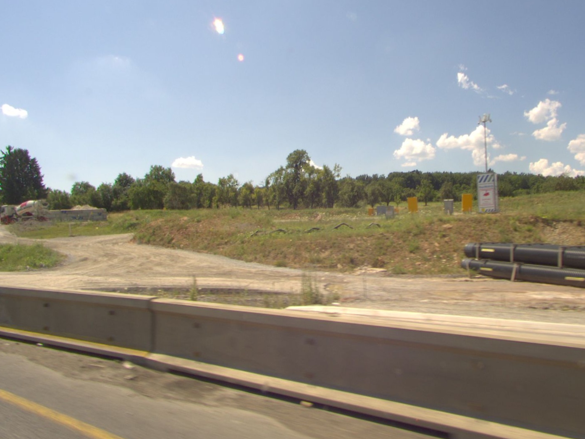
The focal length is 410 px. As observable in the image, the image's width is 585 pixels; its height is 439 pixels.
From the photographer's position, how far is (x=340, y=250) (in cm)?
2397

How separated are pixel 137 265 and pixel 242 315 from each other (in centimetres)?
1647

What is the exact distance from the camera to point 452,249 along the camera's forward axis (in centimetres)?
2224

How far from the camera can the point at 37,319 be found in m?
6.52

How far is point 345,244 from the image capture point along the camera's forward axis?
24444mm

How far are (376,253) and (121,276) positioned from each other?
13038 mm

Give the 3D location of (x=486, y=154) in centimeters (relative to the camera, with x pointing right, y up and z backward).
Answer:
(1312, 420, -2711)

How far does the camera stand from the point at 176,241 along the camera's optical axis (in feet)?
102

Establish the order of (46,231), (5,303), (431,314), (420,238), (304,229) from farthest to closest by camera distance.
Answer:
(46,231) → (304,229) → (420,238) → (431,314) → (5,303)

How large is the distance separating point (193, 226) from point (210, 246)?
4.48 metres

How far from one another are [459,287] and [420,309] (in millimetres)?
7778

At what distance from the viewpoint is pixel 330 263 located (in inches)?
894

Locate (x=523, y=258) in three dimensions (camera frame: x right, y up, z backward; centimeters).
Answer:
(992, -159, -1695)

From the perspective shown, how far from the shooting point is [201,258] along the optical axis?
86.1 ft

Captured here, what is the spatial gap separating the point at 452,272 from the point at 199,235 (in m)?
19.0

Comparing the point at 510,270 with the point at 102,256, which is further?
the point at 102,256

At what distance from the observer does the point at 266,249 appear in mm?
26414

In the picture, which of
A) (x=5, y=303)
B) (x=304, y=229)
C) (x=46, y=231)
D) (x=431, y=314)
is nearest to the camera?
(x=5, y=303)

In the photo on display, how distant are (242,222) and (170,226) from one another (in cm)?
591

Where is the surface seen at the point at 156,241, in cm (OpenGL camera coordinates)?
(-1051, -170, -3293)

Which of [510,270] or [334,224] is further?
[334,224]

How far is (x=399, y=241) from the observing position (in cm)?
2390

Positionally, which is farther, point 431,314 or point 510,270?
point 510,270
